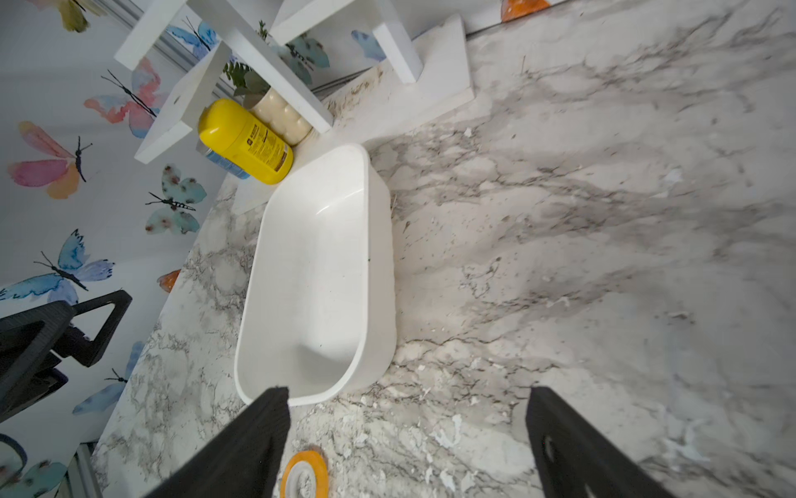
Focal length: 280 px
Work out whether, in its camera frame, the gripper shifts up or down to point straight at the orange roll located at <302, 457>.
down
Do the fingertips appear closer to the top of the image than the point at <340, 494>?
yes
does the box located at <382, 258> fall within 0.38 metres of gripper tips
yes
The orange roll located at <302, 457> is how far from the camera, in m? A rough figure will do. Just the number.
0.27
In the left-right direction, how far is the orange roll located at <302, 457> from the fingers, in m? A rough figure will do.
left by 0.10
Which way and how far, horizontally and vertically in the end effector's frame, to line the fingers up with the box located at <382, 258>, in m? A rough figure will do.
left by 0.02, down by 0.03
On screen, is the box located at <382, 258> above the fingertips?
yes
